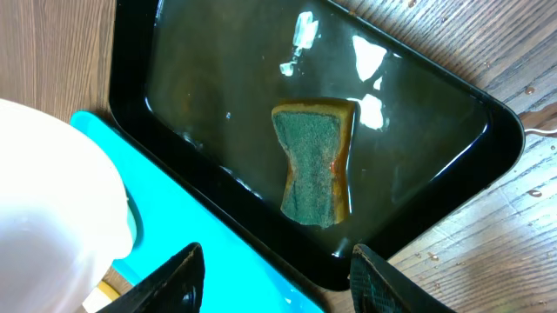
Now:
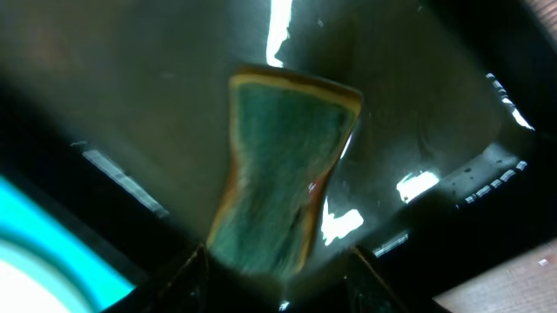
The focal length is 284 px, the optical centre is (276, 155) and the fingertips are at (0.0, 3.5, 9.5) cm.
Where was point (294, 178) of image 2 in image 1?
[315, 161]
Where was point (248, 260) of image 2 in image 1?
[302, 217]
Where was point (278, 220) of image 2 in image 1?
[311, 189]
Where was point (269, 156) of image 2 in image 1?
[298, 151]
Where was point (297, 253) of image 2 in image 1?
[331, 210]
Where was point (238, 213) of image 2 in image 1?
[292, 188]
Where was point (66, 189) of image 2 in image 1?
[206, 182]
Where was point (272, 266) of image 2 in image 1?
[317, 220]
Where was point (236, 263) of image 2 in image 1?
[295, 219]
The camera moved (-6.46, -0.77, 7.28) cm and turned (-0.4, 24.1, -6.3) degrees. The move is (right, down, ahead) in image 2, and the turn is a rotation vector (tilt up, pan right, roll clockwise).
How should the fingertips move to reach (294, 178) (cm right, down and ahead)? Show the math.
Match in image 1: (315, 161)
Lens distortion: small
Without the rotation = (315, 161) rotated by (0.4, -24.1, 6.3) degrees = (192, 157)
Disparity in x = 192 - 294 = -102 px
Pixels from centre = 192 - 276 = -84 px
Depth = (focal length * move right - pixels from centre * move ahead) / disparity = (284 * (-6.46) - (-84) * 7.28) / (-102) = (-1834.64 - (-611.52)) / (-102) = -1223.12 / (-102) = 12.0 cm
Right of the camera = (x - centre x) * depth / focal length = (294 - 276) * 12.0 / 284 = 0.8 cm
Down from the camera = (y - centre y) * depth / focal length = (178 - 155) * 12.0 / 284 = 1.0 cm
Offset = (right, down, depth) - fingertips = (0.8, 1.0, 12.0) - (0.0, 3.5, 9.5) = (0.8, -2.5, 2.5) cm
If I closed now, would that point be between the fingertips? no
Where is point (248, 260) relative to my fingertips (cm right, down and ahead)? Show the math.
Match in image 1: (302, 217)
Lens distortion: small
Without the rotation = (302, 217) rotated by (0.4, -24.1, 6.3) degrees = (172, 214)
Disparity in x = 172 - 248 = -76 px
Pixels from centre = 172 - 276 = -104 px
Depth = (focal length * move right - pixels from centre * move ahead) / disparity = (284 * (-6.46) - (-104) * 7.28) / (-76) = (-1834.64 - (-757.12)) / (-76) = -1077.52 / (-76) = 14.2 cm
Right of the camera = (x - centre x) * depth / focal length = (248 - 276) * 14.2 / 284 = -1.4 cm
Down from the camera = (y - centre y) * depth / focal length = (260 - 155) * 14.2 / 284 = 5.2 cm
Offset = (right, down, depth) - fingertips = (-1.4, 5.2, 14.2) - (0.0, 3.5, 9.5) = (-1.4, 1.7, 4.7) cm
If I closed now, would that point be between the fingertips? no
